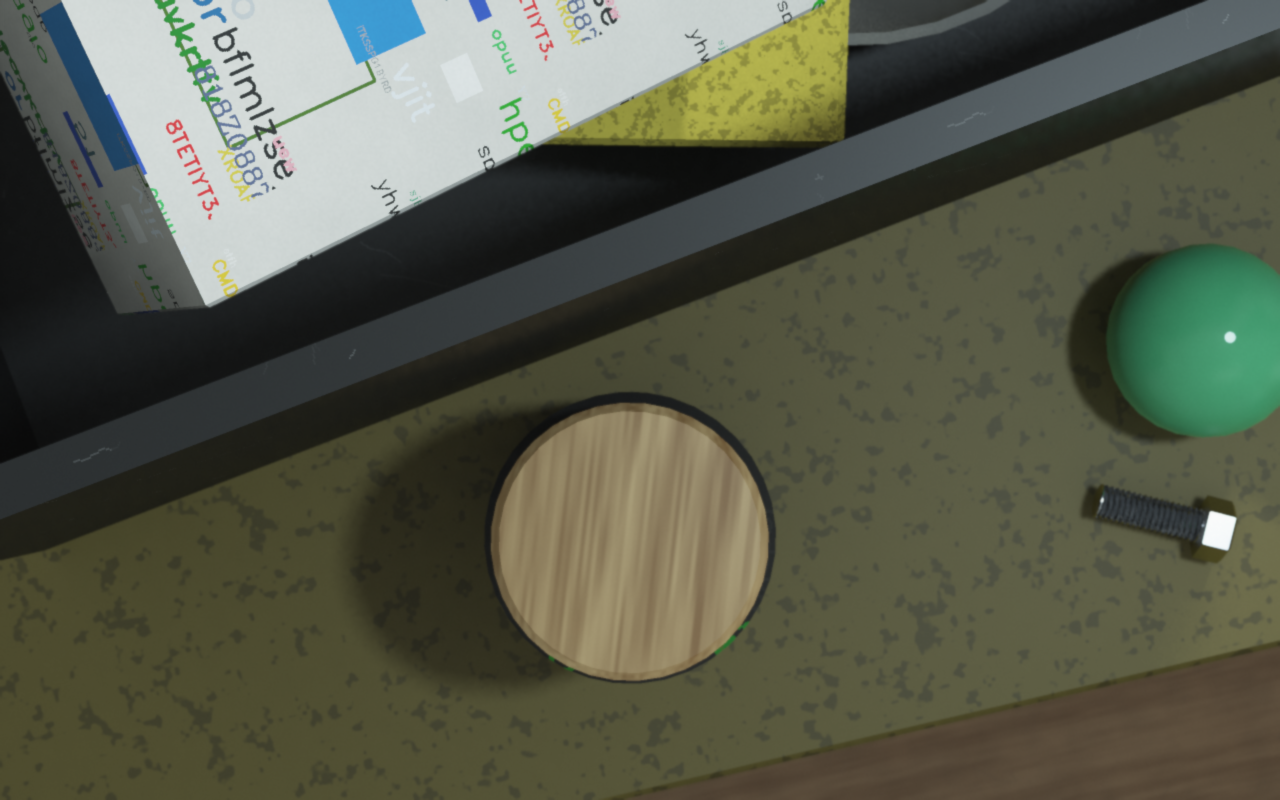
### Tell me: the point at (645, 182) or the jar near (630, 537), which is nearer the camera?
the jar near (630, 537)

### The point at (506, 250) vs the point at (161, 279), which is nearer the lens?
the point at (161, 279)

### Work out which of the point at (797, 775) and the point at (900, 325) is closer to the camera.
the point at (900, 325)

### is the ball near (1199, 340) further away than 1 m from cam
no

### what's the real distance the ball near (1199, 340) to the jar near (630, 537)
0.167 m

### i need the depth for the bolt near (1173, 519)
0.635 m

